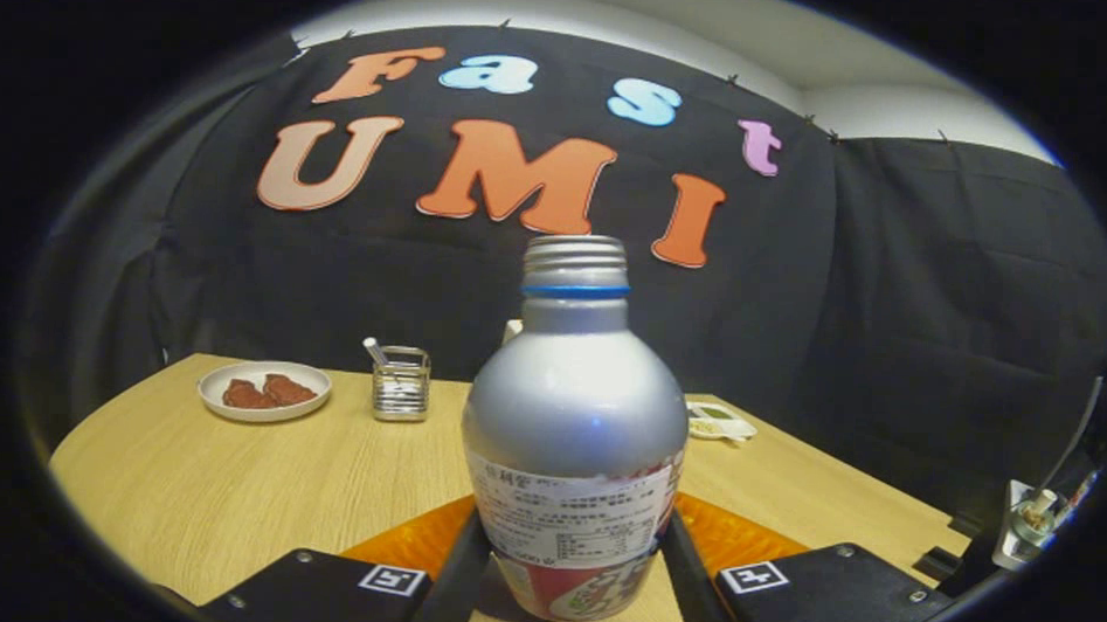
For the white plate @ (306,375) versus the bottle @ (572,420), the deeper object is the white plate.
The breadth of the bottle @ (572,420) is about 6 centimetres.
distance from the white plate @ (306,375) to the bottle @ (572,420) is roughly 54 centimetres
